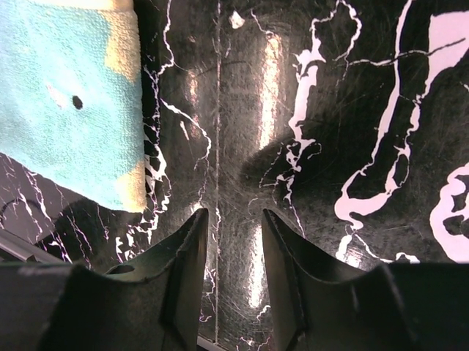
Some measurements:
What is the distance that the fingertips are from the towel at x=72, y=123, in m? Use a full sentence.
The towel lies roughly 0.118 metres from the fingertips.
